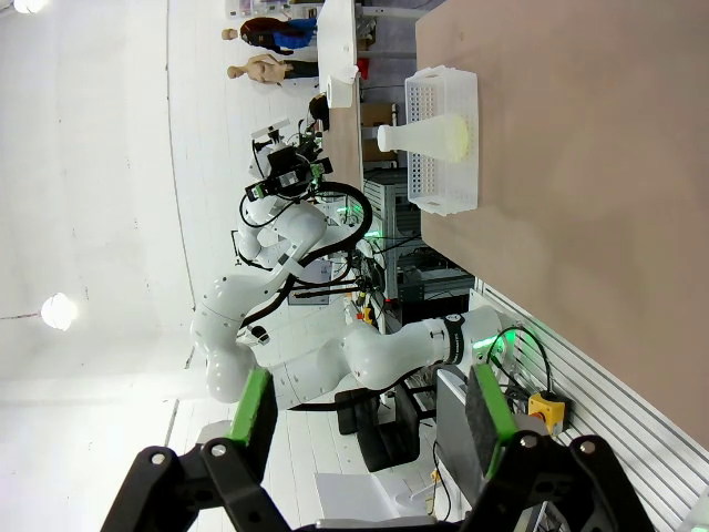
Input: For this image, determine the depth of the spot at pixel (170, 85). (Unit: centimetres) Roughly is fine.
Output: 399 cm
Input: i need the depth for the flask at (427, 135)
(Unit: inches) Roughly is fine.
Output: 30 in
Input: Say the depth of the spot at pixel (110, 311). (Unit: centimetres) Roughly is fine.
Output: 496 cm
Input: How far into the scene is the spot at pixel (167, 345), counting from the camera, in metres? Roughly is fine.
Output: 5.12 m
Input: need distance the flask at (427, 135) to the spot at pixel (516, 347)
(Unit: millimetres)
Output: 536 mm
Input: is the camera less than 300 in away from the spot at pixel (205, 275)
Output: yes
